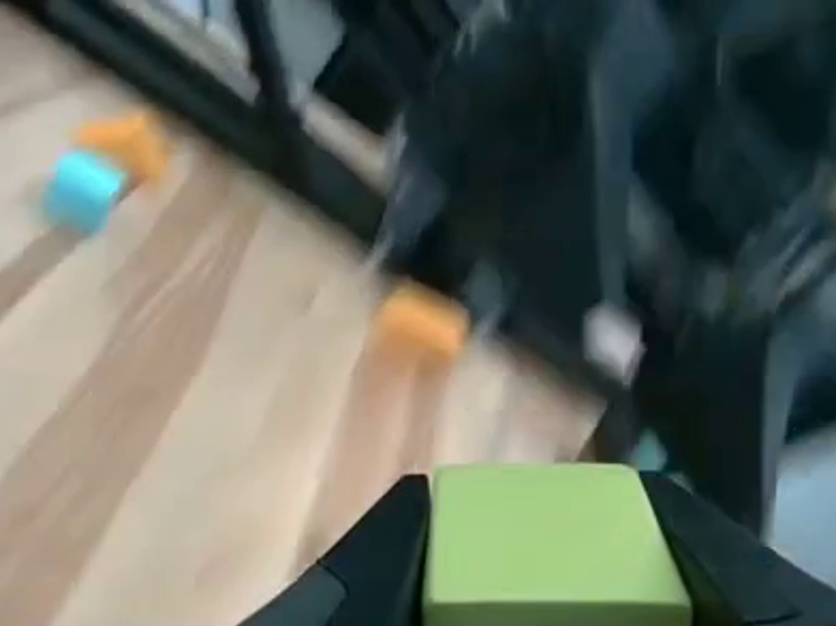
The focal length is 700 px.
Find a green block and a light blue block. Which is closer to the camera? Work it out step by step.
Green block: at (554, 590), depth ≈ 7.7 cm
Light blue block: at (84, 189), depth ≈ 37.7 cm
Depths: 7.7 < 37.7
Closer: green block
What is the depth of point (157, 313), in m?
0.396
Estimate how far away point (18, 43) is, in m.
0.456
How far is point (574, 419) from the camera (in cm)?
63.9
